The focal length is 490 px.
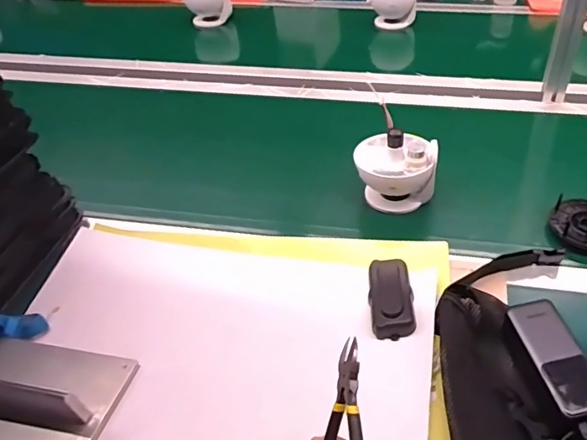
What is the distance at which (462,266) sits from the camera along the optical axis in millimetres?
619

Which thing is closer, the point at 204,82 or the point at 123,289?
the point at 123,289

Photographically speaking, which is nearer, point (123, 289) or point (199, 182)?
point (123, 289)

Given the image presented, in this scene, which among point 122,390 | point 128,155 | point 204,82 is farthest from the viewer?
point 204,82

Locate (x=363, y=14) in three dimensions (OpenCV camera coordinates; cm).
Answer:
(24.6, -69.9, 163.7)

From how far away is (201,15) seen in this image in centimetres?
133.2

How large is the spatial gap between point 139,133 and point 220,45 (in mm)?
643

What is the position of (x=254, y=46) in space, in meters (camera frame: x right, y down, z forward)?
(-0.102, -0.503, 1.441)

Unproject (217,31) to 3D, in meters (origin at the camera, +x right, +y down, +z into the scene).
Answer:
(-0.195, -0.512, 1.366)

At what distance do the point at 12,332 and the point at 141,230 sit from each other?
202 millimetres

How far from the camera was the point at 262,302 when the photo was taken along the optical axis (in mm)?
613

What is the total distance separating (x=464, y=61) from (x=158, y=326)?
3.968ft

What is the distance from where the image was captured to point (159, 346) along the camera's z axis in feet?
1.944

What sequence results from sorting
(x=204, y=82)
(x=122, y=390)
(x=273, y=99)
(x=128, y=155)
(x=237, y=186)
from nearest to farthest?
1. (x=122, y=390)
2. (x=128, y=155)
3. (x=237, y=186)
4. (x=273, y=99)
5. (x=204, y=82)

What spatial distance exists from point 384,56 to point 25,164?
36.00 inches

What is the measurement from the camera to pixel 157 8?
4.918 ft

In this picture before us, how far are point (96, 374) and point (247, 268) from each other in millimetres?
202

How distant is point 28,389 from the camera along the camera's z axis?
19.83 inches

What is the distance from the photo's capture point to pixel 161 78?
1.102m

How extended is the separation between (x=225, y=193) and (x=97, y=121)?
0.227 metres

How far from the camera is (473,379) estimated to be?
18.66 inches

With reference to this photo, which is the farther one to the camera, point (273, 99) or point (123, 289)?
point (273, 99)

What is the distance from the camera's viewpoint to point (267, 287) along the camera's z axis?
2.055 feet
